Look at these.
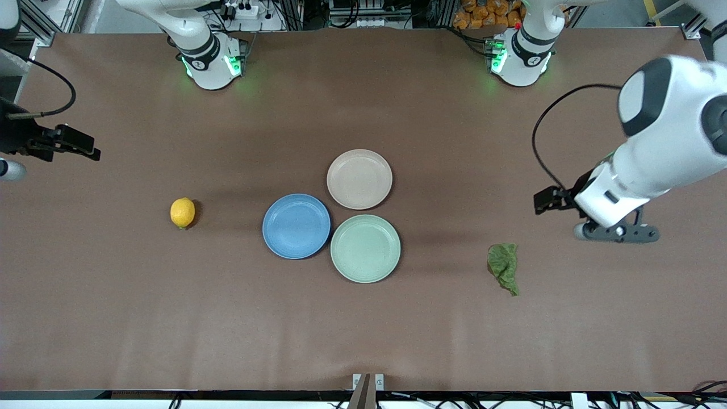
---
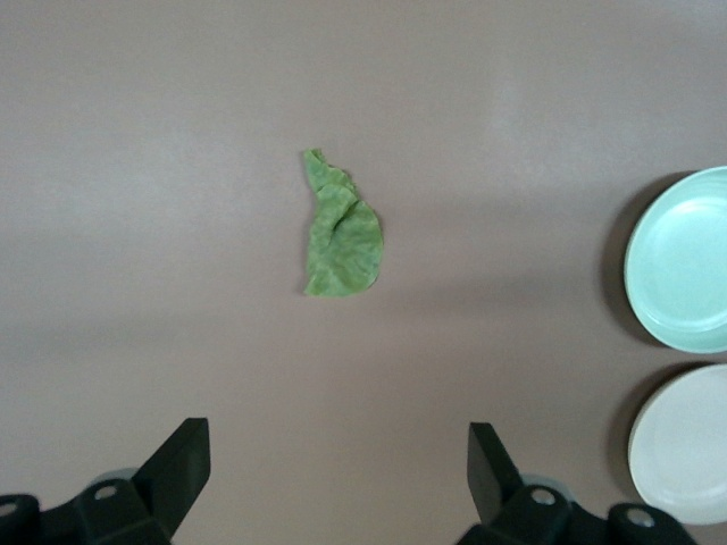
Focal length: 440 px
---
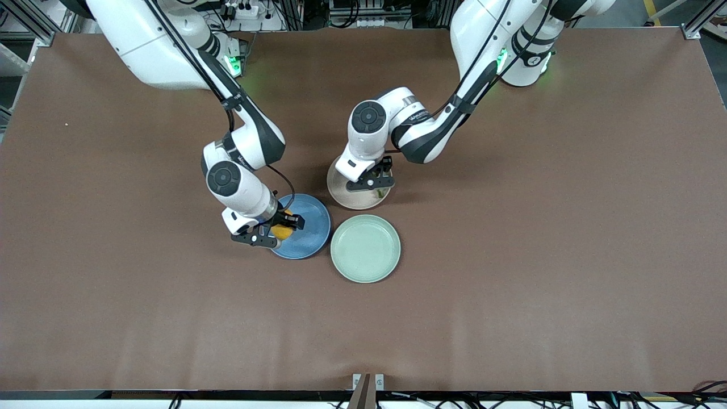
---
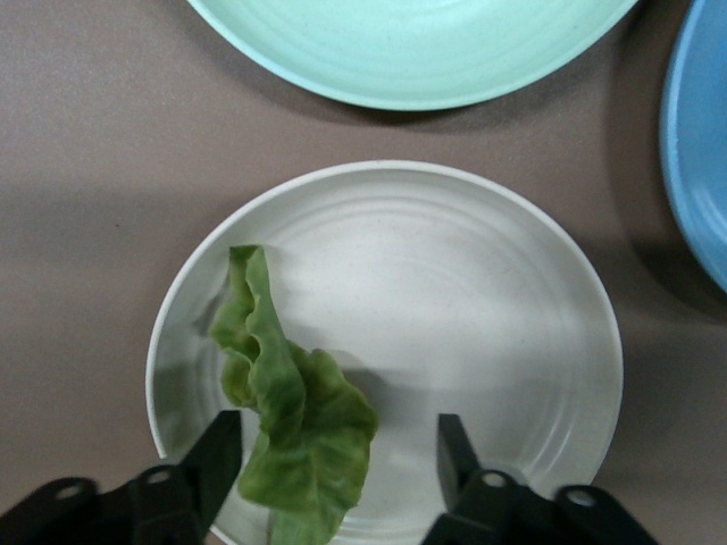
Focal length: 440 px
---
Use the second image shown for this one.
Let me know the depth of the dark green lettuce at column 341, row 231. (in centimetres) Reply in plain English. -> It's roughly 44.0 cm from the lens.
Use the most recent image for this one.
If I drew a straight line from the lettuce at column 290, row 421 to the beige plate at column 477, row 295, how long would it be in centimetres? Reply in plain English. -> The distance is about 9.4 cm.
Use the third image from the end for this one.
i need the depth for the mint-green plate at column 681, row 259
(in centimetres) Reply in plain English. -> I'd say 47.2 cm.
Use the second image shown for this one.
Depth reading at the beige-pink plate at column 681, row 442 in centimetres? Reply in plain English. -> Somewhere near 51.4 cm.
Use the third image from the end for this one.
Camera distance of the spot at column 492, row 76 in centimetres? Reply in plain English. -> Somewhere near 43.5 cm.
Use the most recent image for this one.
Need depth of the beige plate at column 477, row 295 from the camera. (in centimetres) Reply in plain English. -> Roughly 19.1 cm.
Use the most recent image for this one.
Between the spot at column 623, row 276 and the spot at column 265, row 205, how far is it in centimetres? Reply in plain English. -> That's roughly 15.8 cm.
